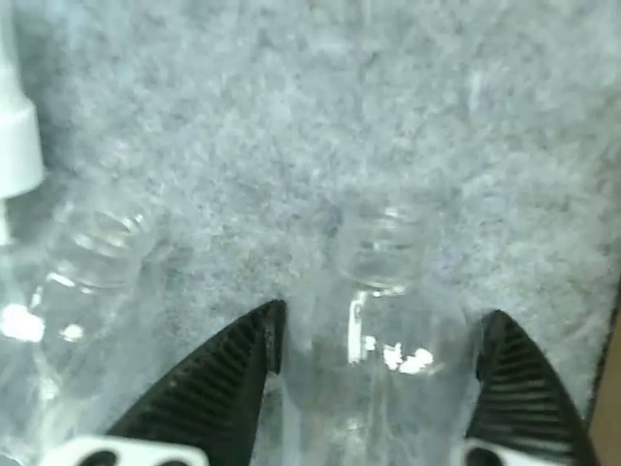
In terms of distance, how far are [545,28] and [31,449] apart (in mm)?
186

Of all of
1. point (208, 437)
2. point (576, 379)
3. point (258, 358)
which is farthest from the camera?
point (576, 379)

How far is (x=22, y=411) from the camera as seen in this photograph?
0.438 ft

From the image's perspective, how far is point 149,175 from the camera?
10.5cm

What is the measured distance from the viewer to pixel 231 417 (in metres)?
0.086

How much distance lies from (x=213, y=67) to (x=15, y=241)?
0.069m

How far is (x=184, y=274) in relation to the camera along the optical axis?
0.375ft

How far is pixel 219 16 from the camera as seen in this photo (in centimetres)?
9.2

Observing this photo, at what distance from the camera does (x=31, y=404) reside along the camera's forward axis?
133mm

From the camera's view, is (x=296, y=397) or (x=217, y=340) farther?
(x=296, y=397)

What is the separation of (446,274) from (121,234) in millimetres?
83

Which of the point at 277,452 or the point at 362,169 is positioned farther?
the point at 277,452

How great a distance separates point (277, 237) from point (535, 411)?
0.067 meters

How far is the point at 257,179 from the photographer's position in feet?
0.343

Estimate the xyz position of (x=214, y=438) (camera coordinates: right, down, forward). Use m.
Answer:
(-0.020, 0.038, 0.082)

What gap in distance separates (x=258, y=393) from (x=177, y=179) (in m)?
0.054

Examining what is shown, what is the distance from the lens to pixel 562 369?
123 millimetres

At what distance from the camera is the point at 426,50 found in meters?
0.093

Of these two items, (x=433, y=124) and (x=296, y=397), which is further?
(x=296, y=397)

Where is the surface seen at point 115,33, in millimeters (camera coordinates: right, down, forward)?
(-44, -43, 93)

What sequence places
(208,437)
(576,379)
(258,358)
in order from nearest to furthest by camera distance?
(208,437), (258,358), (576,379)

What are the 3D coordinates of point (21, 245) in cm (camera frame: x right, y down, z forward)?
(-7.7, 0.3, 11.2)

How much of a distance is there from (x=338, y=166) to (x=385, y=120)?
0.015m
